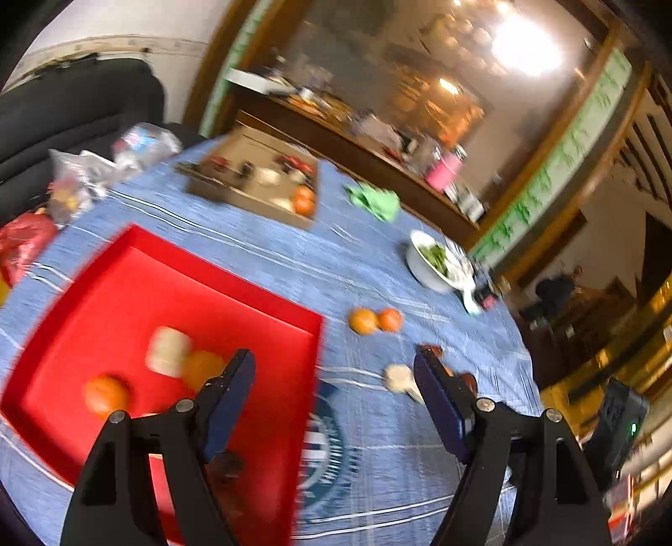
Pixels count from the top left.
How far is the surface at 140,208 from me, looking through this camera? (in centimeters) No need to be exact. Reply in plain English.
From the viewpoint of this photo, the surface at 140,208 is 25 cm away.
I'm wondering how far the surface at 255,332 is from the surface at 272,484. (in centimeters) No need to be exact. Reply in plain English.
The 3D distance between the surface at 272,484 and the surface at 255,332 comes to 15 cm.
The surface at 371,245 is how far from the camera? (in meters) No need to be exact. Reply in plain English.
The distance from the camera to the surface at 371,245 is 0.49 m.
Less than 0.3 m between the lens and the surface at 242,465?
Yes.
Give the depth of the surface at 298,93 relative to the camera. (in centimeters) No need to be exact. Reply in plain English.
The camera sees the surface at 298,93 at a depth of 88 cm.
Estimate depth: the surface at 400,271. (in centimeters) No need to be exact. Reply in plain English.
In this image, the depth of the surface at 400,271 is roughly 47 cm.
